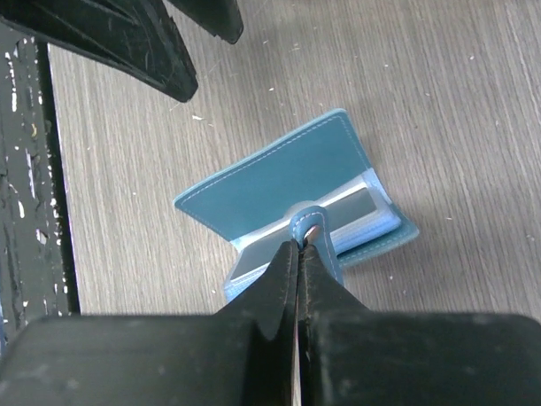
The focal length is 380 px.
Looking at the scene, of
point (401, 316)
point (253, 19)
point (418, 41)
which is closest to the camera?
point (401, 316)

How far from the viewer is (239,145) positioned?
0.269 metres

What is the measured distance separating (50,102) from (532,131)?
34.6 centimetres

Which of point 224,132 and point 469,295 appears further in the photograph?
point 224,132

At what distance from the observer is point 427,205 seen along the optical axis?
23.2 cm

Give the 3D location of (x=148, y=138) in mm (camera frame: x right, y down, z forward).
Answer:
(-88, -47, 289)

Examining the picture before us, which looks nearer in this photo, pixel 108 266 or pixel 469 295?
pixel 469 295

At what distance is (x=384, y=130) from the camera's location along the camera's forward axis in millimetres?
242

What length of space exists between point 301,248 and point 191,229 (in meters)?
0.152

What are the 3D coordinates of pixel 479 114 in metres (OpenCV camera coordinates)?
(0.130, -0.055, 0.226)

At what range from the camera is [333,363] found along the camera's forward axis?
32mm

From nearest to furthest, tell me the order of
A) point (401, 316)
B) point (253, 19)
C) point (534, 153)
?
1. point (401, 316)
2. point (534, 153)
3. point (253, 19)

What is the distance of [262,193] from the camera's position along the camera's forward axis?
8.24 inches

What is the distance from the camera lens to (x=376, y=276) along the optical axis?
0.237 meters

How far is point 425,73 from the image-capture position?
23.7 cm

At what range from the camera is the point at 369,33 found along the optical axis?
0.249m

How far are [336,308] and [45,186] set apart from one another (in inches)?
11.66

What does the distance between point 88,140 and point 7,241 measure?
10.3 cm

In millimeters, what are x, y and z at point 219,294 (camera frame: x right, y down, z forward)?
(-34, 63, 266)

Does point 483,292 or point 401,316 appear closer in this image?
point 401,316

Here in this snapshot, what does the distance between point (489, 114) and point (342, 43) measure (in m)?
0.105

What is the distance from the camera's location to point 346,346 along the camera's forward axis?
32mm

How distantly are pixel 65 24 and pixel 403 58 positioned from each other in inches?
7.41
